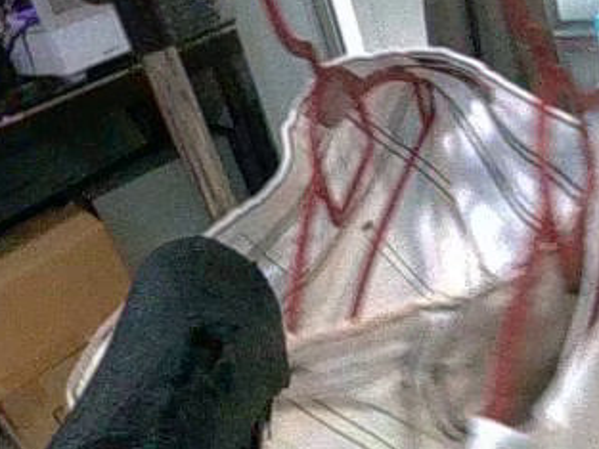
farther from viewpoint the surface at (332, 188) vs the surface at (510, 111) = surface at (332, 188)
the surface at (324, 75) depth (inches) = 17
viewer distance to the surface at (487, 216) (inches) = 15
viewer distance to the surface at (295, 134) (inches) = 17
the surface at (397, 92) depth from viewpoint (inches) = 17
